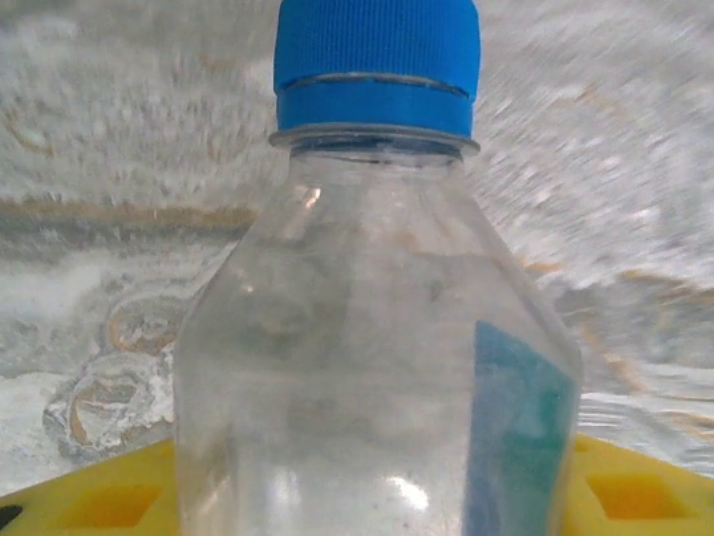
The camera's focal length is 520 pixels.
the spot at pixel <51, 109> distance to camera: 13.4 cm
farther target (the spot at pixel <280, 308>, the spot at pixel <631, 313>): The spot at pixel <631, 313>
camera depth of the spot at pixel <437, 250>: 6.6 cm
the spot at pixel <96, 57> observed depth: 13.4 cm
